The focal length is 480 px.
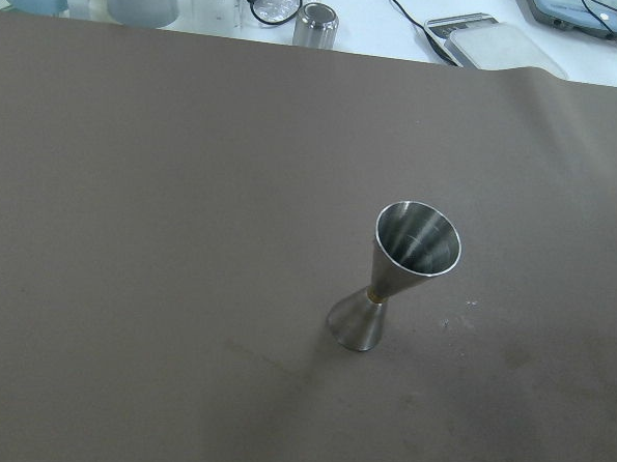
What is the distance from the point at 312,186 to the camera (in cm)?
41.4

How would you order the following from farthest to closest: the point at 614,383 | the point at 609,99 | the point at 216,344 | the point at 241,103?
1. the point at 609,99
2. the point at 241,103
3. the point at 614,383
4. the point at 216,344

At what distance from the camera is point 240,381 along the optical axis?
312mm

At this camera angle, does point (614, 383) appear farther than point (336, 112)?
No

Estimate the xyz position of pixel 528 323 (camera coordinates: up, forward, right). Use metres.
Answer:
(-0.074, 0.378, 0.174)

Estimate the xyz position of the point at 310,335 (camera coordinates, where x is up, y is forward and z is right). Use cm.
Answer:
(-7.4, 33.9, 0.1)

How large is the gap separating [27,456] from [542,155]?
0.50m

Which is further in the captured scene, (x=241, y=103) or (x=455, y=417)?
(x=241, y=103)

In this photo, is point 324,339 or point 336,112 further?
point 336,112

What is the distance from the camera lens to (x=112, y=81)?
43.9 cm

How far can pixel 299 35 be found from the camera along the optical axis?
65.5 cm

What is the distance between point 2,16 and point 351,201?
1.221 ft

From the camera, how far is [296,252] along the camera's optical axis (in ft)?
1.23

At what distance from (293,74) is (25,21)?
0.845ft

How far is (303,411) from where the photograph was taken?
30.9 cm

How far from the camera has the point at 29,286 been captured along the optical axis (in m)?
0.32

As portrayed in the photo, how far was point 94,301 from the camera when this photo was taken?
324 mm

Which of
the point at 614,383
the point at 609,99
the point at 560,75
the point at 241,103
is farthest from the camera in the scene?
the point at 560,75

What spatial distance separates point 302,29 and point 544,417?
0.54m

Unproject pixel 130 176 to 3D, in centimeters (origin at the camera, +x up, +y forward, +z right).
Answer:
(4.3, 38.6, -14.1)

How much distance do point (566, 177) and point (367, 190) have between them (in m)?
0.22

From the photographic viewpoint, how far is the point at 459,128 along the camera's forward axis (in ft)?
1.62

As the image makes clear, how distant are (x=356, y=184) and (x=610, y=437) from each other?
0.27m
